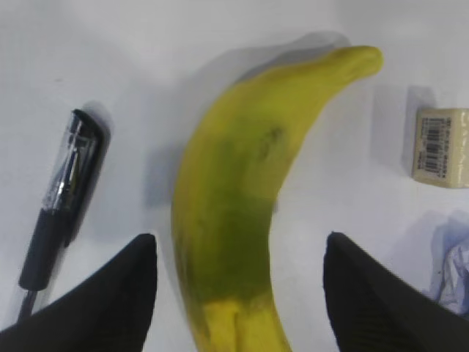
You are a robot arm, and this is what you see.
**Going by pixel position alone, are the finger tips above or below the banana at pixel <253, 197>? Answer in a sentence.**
In the image, the finger tips are below the banana at pixel <253, 197>.

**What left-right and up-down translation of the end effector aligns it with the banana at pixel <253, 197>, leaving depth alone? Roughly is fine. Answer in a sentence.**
The end effector points straight at the banana at pixel <253, 197> after shifting 3 mm right and 23 mm up.

